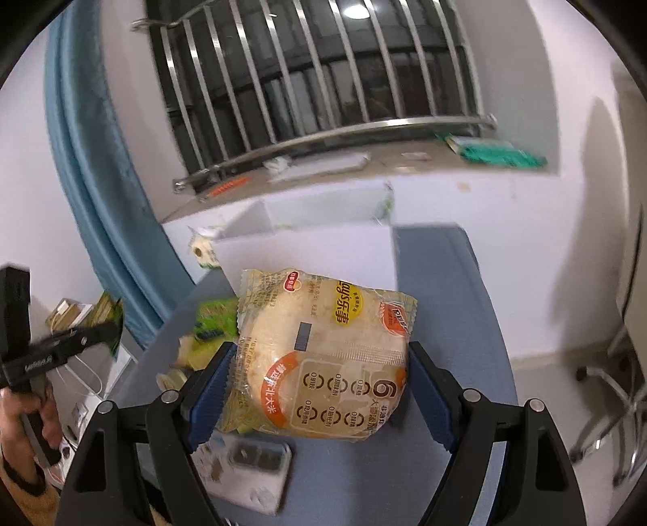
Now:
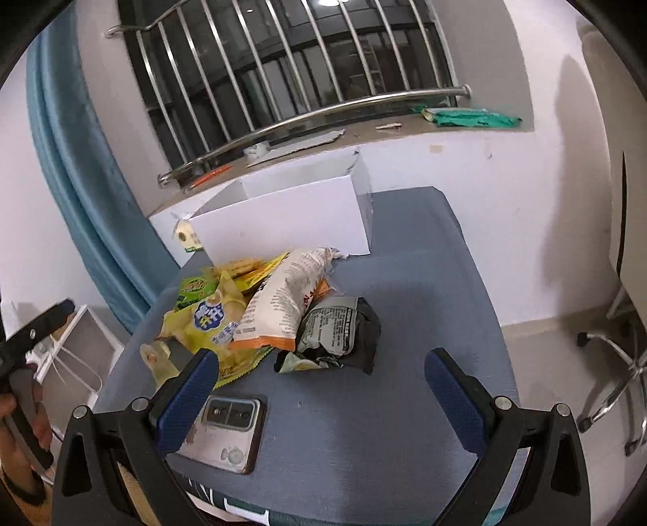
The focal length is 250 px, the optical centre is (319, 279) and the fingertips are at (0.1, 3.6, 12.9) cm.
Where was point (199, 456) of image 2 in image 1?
[227, 495]
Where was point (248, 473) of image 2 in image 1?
[278, 514]
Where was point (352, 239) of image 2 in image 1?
[379, 276]
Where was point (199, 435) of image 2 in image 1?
[227, 476]
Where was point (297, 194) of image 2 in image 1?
[330, 237]
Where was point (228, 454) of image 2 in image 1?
[258, 495]
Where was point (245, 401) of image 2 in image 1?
[274, 445]
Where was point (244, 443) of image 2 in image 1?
[274, 485]
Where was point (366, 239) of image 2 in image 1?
[394, 278]
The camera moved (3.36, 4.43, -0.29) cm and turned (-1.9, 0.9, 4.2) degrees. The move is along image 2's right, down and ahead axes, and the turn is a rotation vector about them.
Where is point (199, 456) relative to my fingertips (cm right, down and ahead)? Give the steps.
In image 1: (227, 495)
Lens distortion: too large to triangulate
Estimated depth ≈ 16.7 cm
Right of the camera ≈ -11.0 cm
Down from the camera ≈ 16.3 cm
From the fingertips = (right, down, depth) − fingertips = (-11.0, 16.3, 16.7) − (0.1, 3.6, 12.9) = (-11.1, 12.7, 3.8) cm
Is that point where the fingertips would close? no
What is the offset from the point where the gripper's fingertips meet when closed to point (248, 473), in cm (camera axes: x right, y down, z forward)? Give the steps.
In image 1: (278, 514)
Lens distortion: too large to triangulate
Estimated depth ≈ 15.6 cm
Right of the camera ≈ -5.9 cm
Down from the camera ≈ 16.2 cm
From the fingertips = (right, down, depth) − fingertips = (-5.9, 16.2, 15.6) − (0.1, 3.6, 12.9) = (-6.0, 12.6, 2.7) cm
Is that point where the fingertips would close? no
